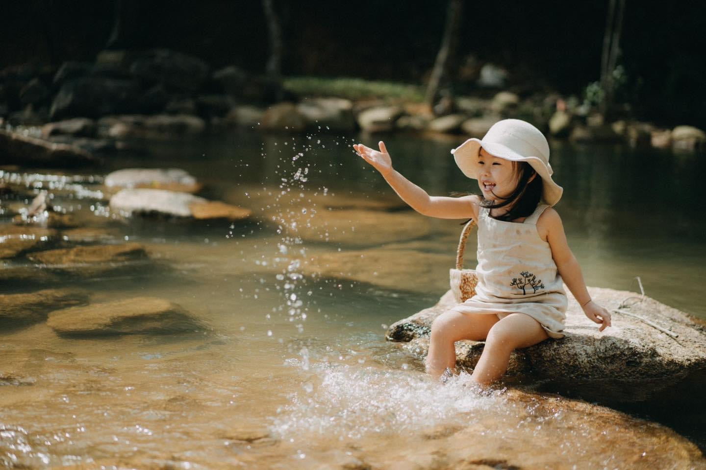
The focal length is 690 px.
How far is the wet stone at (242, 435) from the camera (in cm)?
250.8
